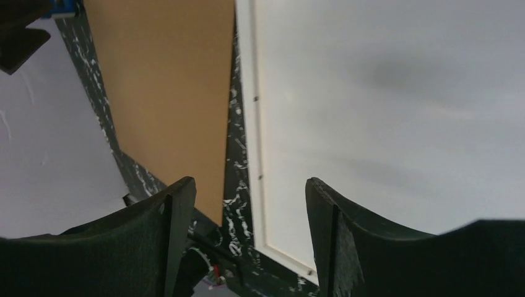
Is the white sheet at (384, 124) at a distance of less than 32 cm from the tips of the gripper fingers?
yes

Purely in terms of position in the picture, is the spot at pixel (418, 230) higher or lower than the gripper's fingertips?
lower

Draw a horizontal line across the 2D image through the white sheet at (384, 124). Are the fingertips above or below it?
below

